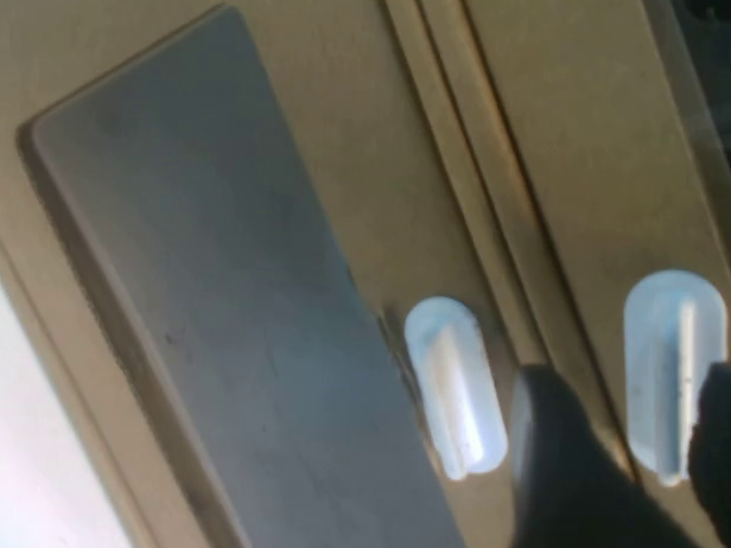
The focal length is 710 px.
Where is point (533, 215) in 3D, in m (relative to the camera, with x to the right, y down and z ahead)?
(0.032, -0.011, 0.136)

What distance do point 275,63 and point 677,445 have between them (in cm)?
10.7

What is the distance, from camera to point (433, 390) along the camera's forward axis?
0.148 m

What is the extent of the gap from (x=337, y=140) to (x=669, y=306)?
0.070 m

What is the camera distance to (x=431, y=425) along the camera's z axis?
0.153 m

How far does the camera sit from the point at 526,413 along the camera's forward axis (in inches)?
4.22

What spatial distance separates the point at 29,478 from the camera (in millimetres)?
198

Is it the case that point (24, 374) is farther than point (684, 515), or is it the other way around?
point (24, 374)

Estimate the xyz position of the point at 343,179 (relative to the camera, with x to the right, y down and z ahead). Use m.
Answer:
(-0.005, -0.020, 0.148)

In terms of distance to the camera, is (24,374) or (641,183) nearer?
(641,183)

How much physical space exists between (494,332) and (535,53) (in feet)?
0.179

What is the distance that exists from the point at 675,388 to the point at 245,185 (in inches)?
3.78

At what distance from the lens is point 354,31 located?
5.38 inches

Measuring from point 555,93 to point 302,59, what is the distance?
50 mm

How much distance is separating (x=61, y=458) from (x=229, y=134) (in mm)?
115

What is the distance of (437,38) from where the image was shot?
13.1 centimetres

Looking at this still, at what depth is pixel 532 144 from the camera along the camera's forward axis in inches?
5.20

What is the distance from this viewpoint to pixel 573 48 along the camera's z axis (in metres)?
0.125

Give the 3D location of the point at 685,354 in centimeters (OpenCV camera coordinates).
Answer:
(5.7, 1.4, 13.0)

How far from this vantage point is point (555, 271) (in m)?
0.138

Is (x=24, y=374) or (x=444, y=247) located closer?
(x=444, y=247)
